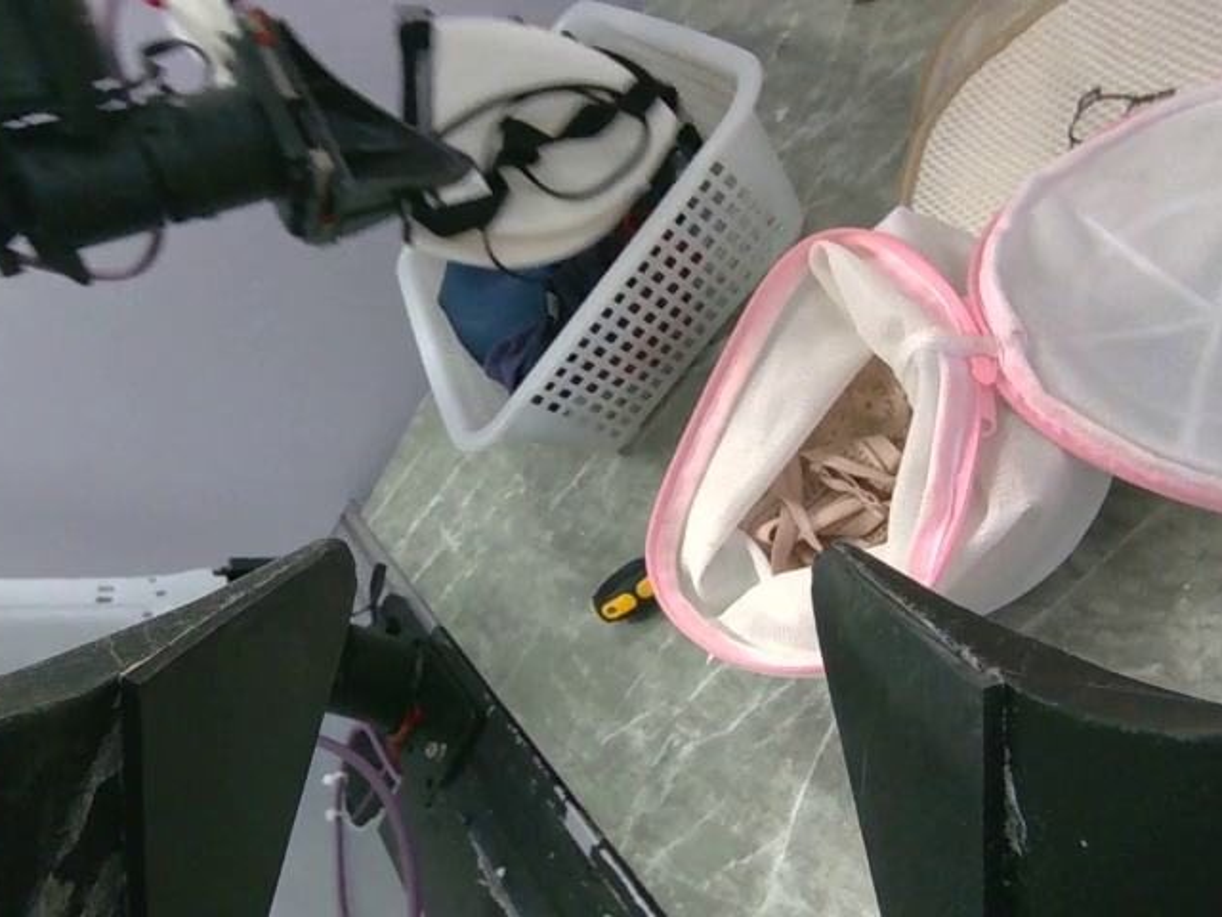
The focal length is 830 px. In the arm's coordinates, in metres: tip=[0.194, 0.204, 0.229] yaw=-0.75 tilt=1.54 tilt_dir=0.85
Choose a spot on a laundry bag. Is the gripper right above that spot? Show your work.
Laundry bag: at (1047, 67)
Spot straight below the gripper: (1087, 798)
Offset right in the picture ≈ 0.098 m, ignoring height (the point only appears left of the landing spot because of the viewpoint)
Offset up in the picture ≈ 0.280 m
Picture right, in the arm's axes = (cos(yaw), sin(yaw)) = (cos(-0.75), sin(-0.75)) = (0.732, -0.682)
Picture up, in the arm's axes = (-sin(yaw), cos(yaw)) = (0.682, 0.732)
Move = offset right × picture right + offset up × picture up = 0.098 × (0.732, -0.682) + 0.280 × (0.682, 0.732) = (0.263, 0.138) m
New position = tip + move = (0.194, 0.204) + (0.263, 0.138) = (0.457, 0.342) m
Length of the move = √(0.263² + 0.138²) = 0.297 m
Lined up (within 0.02 m)? 0.297 ≥ 0.02, so no
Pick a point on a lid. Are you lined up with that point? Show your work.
Lid: at (1192, 262)
Spot straight below the gripper: (1087, 798)
Offset right in the picture ≈ 0.102 m
Offset up in the picture ≈ 0.155 m
Picture right, in the arm's axes = (cos(yaw), sin(yaw)) = (cos(-0.75), sin(-0.75)) = (0.732, -0.682)
Picture up, in the arm's axes = (-sin(yaw), cos(yaw)) = (0.682, 0.732)
Move = offset right × picture right + offset up × picture up = 0.102 × (0.732, -0.682) + 0.155 × (0.682, 0.732) = (0.180, 0.044) m
New position = tip + move = (0.194, 0.204) + (0.180, 0.044) = (0.374, 0.248) m
Length of the move = √(0.180² + 0.044²) = 0.185 m
Lined up (within 0.02 m)? 0.185 ≥ 0.02, so no
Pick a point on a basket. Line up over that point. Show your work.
Basket: at (720, 230)
Spot straight below the gripper: (1087, 798)
Offset right in the picture ≈ -0.067 m
Offset up in the picture ≈ 0.297 m
Picture right, in the arm's axes = (cos(yaw), sin(yaw)) = (cos(-0.75), sin(-0.75)) = (0.732, -0.682)
Picture up, in the arm's axes = (-sin(yaw), cos(yaw)) = (0.682, 0.732)
Move = offset right × picture right + offset up × picture up = -0.067 × (0.732, -0.682) + 0.297 × (0.682, 0.732) = (0.154, 0.263) m
New position = tip + move = (0.194, 0.204) + (0.154, 0.263) = (0.348, 0.467) m
Length of the move = √(0.154² + 0.263²) = 0.305 m
Lined up to begin with (within 0.02 m)? 0.305 ≥ 0.02, so no
